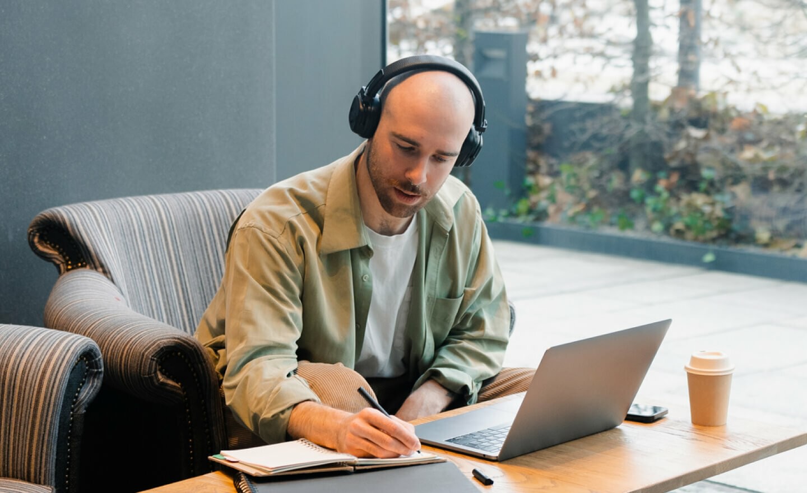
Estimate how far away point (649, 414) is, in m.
3.19
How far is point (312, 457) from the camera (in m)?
2.81
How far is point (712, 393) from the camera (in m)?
3.14
